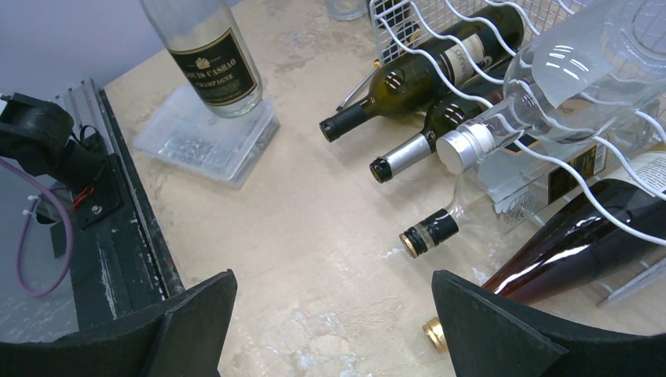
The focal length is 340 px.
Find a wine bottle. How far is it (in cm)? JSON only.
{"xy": [195, 27], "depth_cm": 34.8}
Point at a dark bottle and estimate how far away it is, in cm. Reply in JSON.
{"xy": [454, 109], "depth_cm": 39.1}
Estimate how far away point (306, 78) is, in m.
0.578
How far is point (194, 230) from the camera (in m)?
0.473
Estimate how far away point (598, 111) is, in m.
0.246
